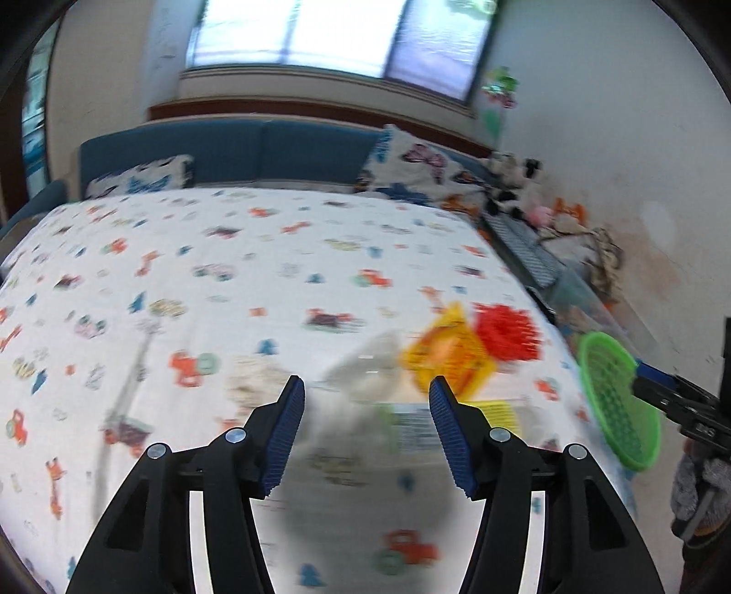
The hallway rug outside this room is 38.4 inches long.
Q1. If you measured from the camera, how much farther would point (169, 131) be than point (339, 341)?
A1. 21.8 inches

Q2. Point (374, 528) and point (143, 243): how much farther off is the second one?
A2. 5.7 inches

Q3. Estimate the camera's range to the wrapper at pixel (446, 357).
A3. 8.8 inches

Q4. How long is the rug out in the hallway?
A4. 38.4 inches

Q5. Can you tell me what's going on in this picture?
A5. A gripper reaches over a table with a patterned white cloth holding a few small colourful items, with a blue padded bench and a window behind it.

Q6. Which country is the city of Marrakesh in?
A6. Marrakesh is in Morocco.

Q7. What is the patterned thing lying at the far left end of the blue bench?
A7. A cushion

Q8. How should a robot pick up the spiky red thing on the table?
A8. Gently, with a light grip

